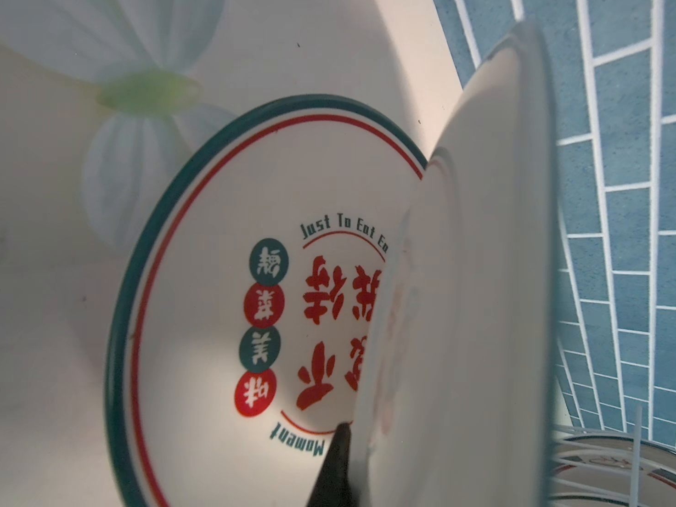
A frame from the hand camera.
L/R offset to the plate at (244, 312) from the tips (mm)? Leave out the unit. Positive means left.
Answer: +48
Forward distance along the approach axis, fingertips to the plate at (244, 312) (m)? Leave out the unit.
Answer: 0.04
